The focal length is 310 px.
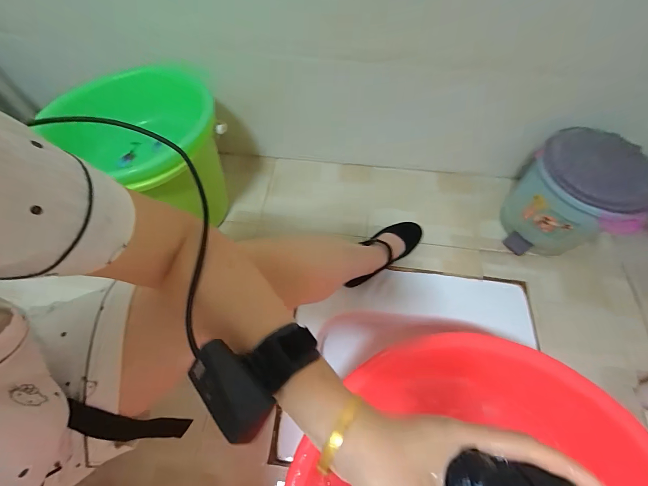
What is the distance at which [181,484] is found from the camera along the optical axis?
58.5 centimetres

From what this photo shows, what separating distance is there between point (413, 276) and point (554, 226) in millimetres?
341

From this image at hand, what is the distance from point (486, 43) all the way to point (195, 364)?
2.362ft

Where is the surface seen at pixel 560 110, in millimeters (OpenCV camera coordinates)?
(561, -314, 737)

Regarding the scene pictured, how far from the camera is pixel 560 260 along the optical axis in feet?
2.654

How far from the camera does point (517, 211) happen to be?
84.0 centimetres

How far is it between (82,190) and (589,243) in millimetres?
1038

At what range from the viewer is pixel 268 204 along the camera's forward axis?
0.898 m

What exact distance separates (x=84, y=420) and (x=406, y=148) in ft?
2.935

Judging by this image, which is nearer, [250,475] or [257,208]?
[250,475]

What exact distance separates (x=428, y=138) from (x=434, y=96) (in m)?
0.143

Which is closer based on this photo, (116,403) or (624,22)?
(116,403)

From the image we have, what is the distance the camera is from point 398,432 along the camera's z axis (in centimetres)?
20.1

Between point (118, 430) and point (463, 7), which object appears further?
point (463, 7)

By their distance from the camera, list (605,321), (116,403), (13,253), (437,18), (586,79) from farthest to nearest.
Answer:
(605,321) > (586,79) > (437,18) > (116,403) > (13,253)

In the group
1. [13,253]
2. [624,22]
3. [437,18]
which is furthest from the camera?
[624,22]

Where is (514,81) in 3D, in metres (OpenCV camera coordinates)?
(0.416, -0.354, 0.679)

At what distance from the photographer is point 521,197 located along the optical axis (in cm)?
83.4

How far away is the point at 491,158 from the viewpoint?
0.894m

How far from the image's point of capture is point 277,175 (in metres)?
0.890

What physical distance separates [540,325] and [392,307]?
36.6 cm

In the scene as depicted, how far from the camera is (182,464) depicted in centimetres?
59.3

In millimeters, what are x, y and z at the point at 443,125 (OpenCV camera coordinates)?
(314, -308, 818)
